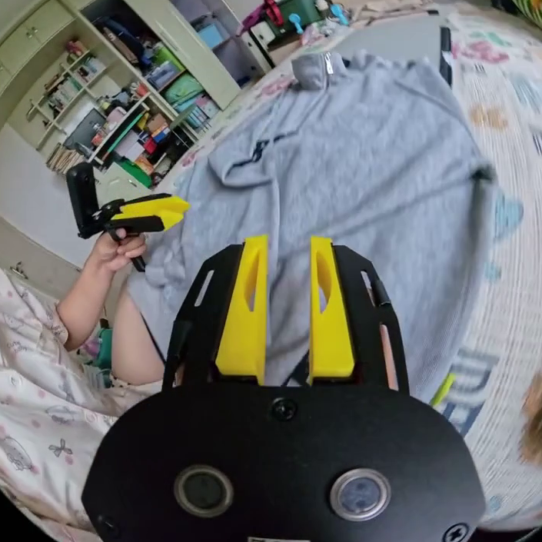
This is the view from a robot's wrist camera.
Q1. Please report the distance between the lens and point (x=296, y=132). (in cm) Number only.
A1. 36.2

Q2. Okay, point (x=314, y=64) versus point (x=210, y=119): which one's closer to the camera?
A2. point (x=314, y=64)

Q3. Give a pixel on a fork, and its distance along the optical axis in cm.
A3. not in the image

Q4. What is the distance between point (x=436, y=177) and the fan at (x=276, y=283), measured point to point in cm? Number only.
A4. no fan in view

